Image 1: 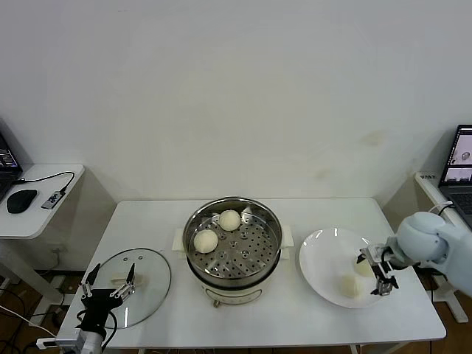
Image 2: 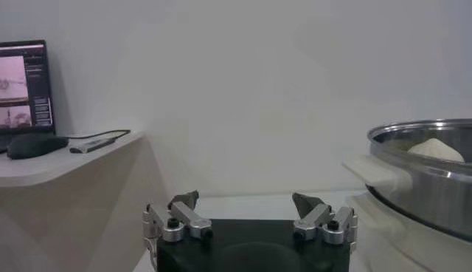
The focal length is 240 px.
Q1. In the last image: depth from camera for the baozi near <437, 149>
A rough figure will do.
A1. About 15 inches.

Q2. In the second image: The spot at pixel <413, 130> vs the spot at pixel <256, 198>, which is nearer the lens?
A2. The spot at pixel <413, 130>.

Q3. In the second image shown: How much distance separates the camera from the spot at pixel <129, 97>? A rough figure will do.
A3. About 26 inches.

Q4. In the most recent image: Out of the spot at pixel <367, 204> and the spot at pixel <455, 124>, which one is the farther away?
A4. The spot at pixel <455, 124>.

